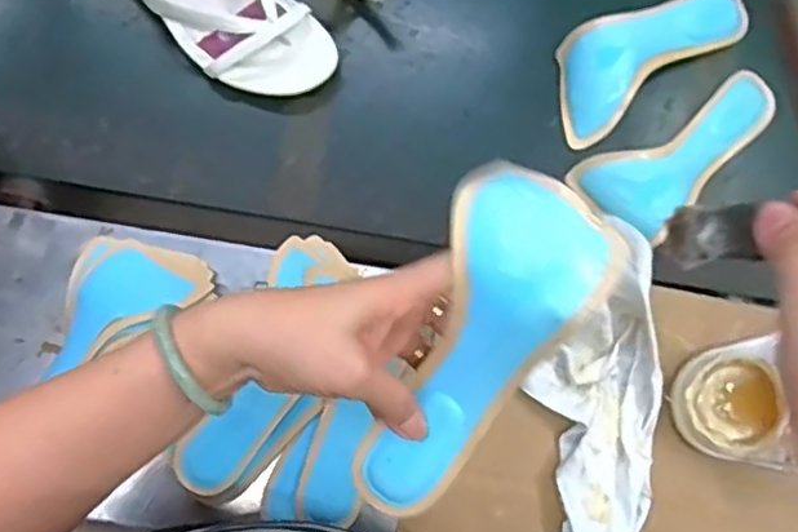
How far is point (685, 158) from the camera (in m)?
0.626
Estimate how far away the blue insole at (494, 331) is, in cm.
38.0
